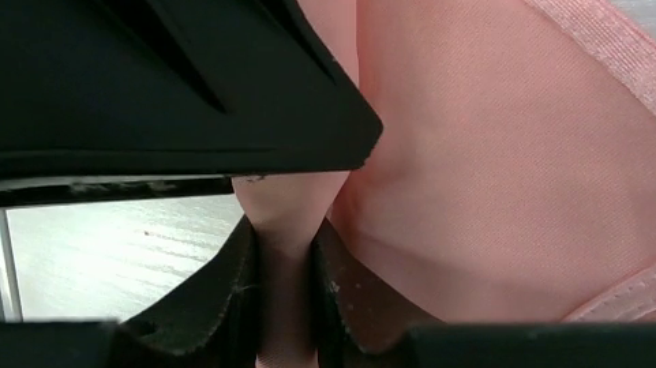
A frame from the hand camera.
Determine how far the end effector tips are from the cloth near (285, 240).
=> 0.02 m.
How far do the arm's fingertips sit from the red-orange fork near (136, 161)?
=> Red-orange fork not found.
